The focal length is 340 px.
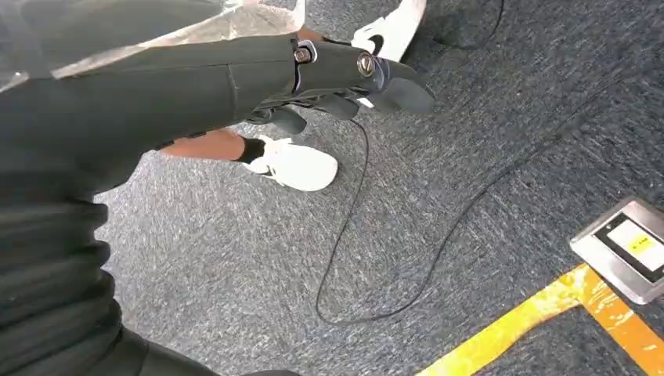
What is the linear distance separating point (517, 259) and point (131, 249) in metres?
1.262

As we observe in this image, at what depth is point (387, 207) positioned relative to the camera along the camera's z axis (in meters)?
0.752

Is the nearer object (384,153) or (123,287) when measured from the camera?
(384,153)

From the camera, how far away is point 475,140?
694 millimetres

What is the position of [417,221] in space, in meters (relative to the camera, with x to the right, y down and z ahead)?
(0.179, 0.063, 0.702)

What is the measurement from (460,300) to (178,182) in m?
1.044

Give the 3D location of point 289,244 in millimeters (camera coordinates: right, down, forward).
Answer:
(-105, 136, 865)

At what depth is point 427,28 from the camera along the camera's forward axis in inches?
34.19

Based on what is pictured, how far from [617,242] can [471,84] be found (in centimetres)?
41.0

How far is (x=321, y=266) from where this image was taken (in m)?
0.789

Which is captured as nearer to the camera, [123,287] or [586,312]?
[586,312]

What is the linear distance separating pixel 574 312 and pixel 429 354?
9.43 inches

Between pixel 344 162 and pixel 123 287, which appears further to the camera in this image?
pixel 123 287

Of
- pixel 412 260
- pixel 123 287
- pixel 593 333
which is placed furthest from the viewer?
pixel 123 287

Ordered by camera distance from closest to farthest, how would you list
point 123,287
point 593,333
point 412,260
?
point 593,333 < point 412,260 < point 123,287

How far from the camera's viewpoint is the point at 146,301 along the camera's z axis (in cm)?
109.7

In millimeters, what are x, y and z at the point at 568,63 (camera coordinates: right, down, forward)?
(459, -245, 649)

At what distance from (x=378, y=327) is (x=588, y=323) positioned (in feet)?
1.121

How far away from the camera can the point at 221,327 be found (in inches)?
34.97

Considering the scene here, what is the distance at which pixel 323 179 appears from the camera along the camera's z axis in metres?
0.855

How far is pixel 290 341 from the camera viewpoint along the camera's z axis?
2.504 feet

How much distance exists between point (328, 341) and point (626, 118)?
2.242 ft

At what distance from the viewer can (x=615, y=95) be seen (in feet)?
1.931
